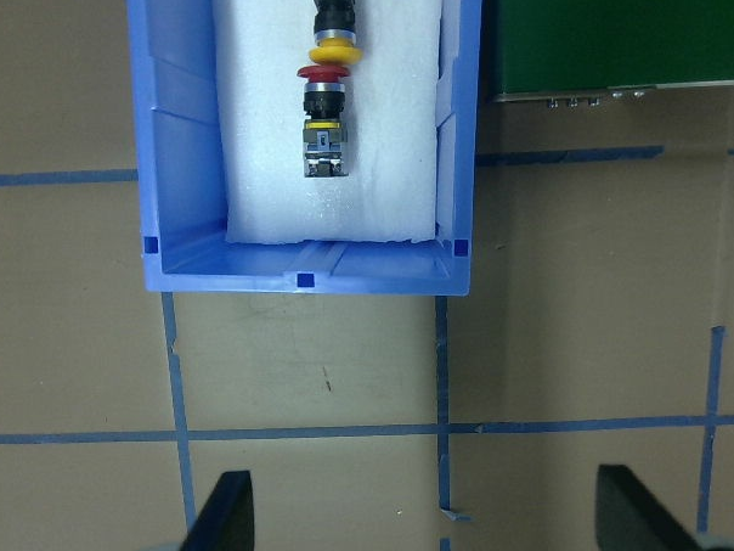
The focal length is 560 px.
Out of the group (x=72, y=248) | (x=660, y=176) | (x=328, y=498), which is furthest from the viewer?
(x=328, y=498)

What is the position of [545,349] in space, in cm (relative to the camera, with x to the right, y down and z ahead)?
(15.6, 6.5, 49.1)

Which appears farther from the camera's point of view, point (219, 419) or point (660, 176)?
point (219, 419)

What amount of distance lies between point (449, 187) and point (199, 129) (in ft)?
0.60

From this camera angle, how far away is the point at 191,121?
39.0cm

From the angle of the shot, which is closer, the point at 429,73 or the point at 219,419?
the point at 429,73

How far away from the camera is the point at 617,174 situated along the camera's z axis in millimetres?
460

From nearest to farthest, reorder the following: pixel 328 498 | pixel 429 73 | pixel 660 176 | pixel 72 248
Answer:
pixel 429 73
pixel 660 176
pixel 72 248
pixel 328 498

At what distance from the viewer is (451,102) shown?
33.7 centimetres

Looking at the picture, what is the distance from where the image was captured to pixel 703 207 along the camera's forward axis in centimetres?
46.1

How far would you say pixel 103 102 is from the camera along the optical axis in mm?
468

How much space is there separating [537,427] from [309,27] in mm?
386

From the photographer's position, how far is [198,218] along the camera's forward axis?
0.41 meters

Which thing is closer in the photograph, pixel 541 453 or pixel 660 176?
pixel 660 176

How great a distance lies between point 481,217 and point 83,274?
34.8cm

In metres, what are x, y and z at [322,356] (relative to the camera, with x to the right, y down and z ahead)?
(-0.039, 0.072, 0.501)

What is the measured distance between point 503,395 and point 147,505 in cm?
35.1

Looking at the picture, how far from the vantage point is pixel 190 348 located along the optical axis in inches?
19.89

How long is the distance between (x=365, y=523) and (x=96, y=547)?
0.26 meters

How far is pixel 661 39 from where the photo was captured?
1.217 ft

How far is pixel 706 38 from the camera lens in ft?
1.21

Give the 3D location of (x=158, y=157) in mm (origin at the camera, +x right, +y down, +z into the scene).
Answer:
(-127, -72, 348)

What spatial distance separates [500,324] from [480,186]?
0.393 ft
